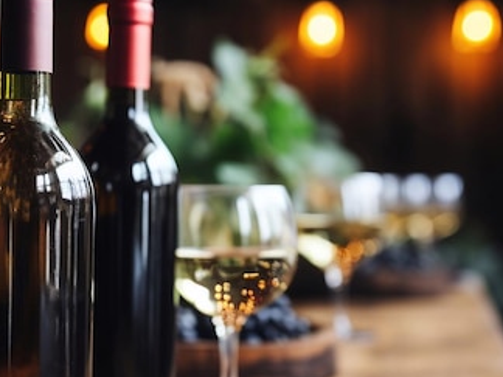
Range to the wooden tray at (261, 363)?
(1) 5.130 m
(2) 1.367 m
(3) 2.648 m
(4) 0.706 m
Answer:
(2)
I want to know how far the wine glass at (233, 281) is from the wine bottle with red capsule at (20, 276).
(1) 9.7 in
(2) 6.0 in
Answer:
(1)
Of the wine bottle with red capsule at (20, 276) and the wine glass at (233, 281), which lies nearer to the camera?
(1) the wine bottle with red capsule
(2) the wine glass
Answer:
(1)
